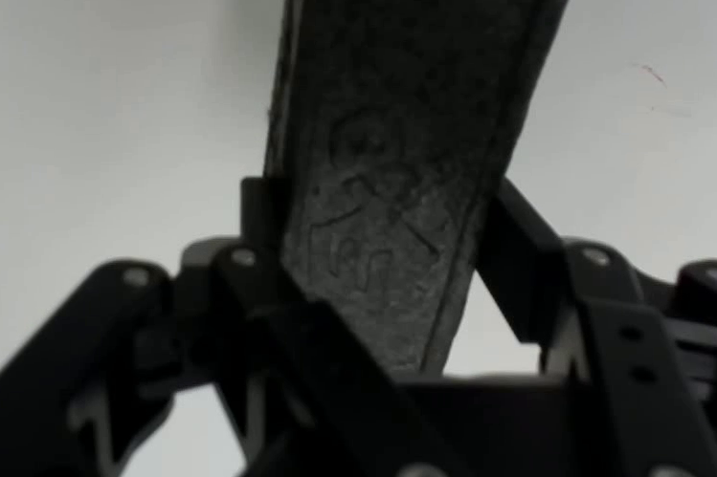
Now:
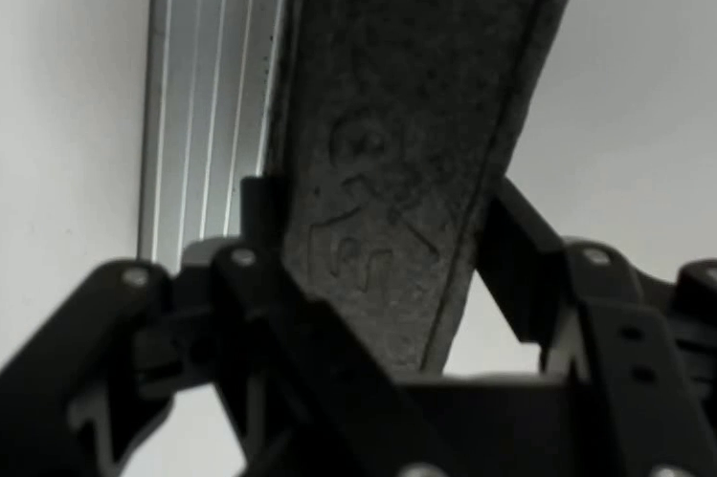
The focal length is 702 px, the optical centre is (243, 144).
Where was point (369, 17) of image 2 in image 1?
moved
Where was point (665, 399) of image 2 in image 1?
on the gripper
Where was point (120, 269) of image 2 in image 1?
on the gripper
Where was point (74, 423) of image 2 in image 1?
on the gripper
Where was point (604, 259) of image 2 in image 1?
on the gripper
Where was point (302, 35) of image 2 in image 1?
moved
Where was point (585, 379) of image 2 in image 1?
on the gripper
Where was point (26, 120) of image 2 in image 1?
out of view
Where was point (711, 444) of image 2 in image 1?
on the gripper
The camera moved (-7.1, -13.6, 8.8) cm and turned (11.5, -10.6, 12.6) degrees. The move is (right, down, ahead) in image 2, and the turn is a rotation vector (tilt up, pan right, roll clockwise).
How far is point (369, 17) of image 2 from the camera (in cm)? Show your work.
Same point in image 1: it moved, so can't triangulate
Depth ≈ 13.7 cm
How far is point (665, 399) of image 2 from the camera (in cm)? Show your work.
Same point in image 1: it moves with the camera, so can't triangulate
Depth ≈ 8.2 cm
